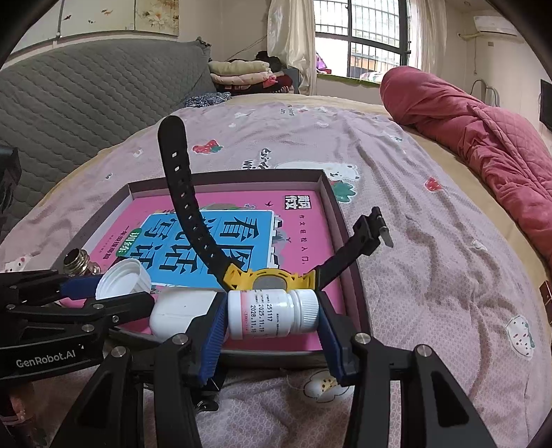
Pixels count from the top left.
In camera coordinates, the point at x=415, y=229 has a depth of 8.8 inches.
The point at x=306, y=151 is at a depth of 16.8 inches.
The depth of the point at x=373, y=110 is 41.0 inches.
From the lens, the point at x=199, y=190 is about 11.5 inches away.
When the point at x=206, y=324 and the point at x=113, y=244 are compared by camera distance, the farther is the point at x=113, y=244.
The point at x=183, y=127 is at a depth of 3.6 inches.
